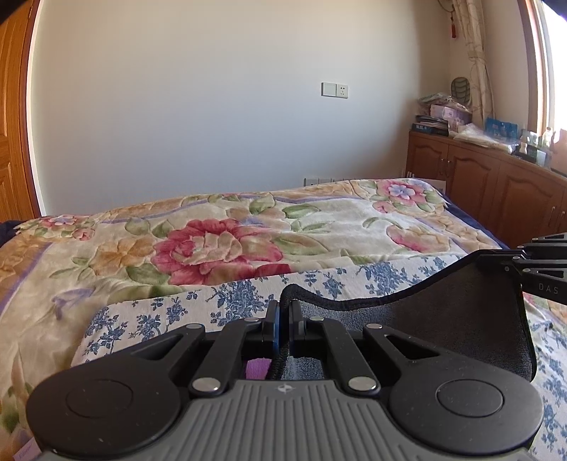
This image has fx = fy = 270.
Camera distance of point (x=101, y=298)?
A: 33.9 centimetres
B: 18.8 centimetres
A
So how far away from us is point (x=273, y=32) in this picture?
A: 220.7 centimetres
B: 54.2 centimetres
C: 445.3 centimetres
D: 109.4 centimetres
D
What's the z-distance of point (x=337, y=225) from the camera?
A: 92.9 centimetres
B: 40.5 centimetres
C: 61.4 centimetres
C
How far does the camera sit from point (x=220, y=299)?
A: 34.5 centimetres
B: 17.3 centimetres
A
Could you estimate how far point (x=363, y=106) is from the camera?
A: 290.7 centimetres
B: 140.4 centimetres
B
